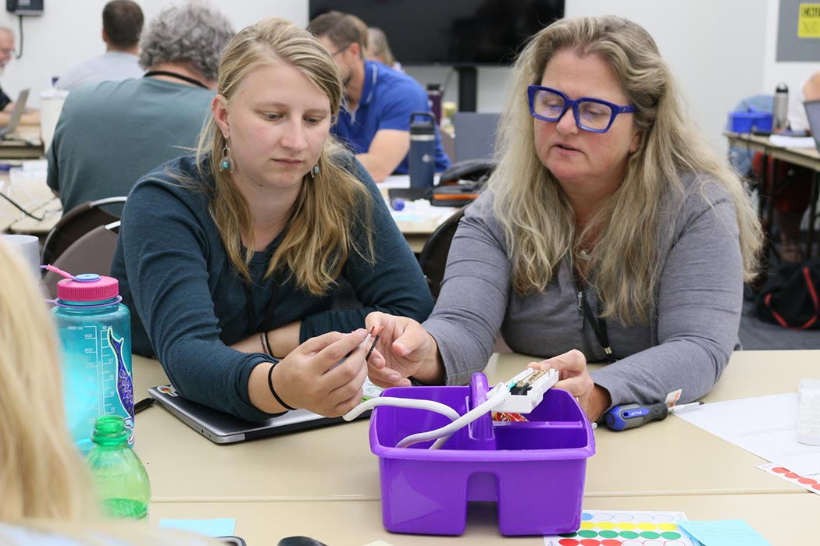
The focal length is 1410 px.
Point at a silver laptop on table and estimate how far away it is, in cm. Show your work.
Pixel: (233, 424)
Edges: (148, 393), (368, 416)
Apparent size = √((368 - 148)² + (416 - 393)²) = 221 px
Real size ≈ 28.0 cm
Distance from the camera = focal length · real size / apparent size = 1410 · 28.0 / 221 = 178.6 cm
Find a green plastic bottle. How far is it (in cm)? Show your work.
Pixel: (118, 470)
Edges: (102, 416), (132, 518)
Apparent size = √((132 - 102)² + (518 - 416)²) = 106 px
Real size ≈ 10.5 cm
Distance from the camera = focal length · real size / apparent size = 1410 · 10.5 / 106 = 139.7 cm
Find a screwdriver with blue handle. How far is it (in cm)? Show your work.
Pixel: (640, 414)
Edges: (604, 420), (703, 402)
Apparent size = √((703 - 604)² + (420 - 402)²) = 101 px
Real size ≈ 12.8 cm
Distance from the camera = focal length · real size / apparent size = 1410 · 12.8 / 101 = 178.7 cm
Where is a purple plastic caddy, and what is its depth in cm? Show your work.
Pixel: (483, 463)
Edges: (379, 462), (585, 466)
Apparent size = √((585 - 379)² + (466 - 462)²) = 206 px
Real size ≈ 21.9 cm
Distance from the camera = focal length · real size / apparent size = 1410 · 21.9 / 206 = 149.9 cm
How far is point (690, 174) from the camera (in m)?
2.082
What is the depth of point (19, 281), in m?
1.076
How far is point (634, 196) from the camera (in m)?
2.063
